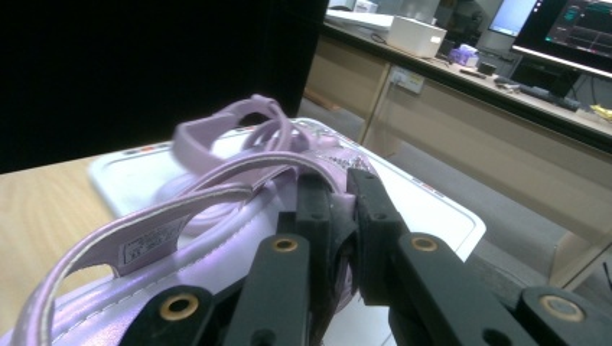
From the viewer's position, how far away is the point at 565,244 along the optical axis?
164.9 centimetres

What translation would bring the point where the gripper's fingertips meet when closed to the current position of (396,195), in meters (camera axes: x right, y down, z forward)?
(0.078, 0.015, 0.189)

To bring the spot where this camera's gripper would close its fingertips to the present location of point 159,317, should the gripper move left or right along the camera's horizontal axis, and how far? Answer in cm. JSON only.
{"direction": "left", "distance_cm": 3.3}

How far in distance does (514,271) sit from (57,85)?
1976 mm

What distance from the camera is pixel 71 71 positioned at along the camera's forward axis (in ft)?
2.726

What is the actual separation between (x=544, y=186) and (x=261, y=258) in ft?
5.315

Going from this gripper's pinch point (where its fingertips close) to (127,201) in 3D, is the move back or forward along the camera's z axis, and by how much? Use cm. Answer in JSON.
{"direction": "forward", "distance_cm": 9.5}

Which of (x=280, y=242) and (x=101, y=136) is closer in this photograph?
(x=280, y=242)

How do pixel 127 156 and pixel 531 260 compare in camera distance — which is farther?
pixel 531 260

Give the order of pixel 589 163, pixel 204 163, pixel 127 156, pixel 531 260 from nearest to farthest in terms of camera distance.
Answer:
pixel 204 163
pixel 127 156
pixel 589 163
pixel 531 260

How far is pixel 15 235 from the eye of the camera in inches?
13.92

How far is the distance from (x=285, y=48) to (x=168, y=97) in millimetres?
540

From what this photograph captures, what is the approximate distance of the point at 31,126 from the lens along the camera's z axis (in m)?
0.829

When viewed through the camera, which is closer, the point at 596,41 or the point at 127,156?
the point at 127,156

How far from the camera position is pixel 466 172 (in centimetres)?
150.7

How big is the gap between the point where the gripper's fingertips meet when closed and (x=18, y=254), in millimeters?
399

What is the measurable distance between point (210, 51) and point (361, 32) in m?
0.759

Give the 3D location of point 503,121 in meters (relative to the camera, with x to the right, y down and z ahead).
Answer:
(0.849, -0.220, 1.341)

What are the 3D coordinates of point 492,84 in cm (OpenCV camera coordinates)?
(81.8, -38.7, 136.1)

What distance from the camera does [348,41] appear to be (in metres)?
1.432

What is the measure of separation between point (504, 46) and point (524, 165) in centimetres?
266.9

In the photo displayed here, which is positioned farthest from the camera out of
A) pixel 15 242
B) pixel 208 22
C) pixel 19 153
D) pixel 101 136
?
pixel 208 22

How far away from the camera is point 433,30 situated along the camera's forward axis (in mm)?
1376

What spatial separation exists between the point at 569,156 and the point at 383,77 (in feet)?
2.780

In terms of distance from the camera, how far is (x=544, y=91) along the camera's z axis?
1.547 m

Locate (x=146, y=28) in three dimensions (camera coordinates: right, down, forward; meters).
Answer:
(-0.469, -0.427, 0.918)

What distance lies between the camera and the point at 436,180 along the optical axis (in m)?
2.124
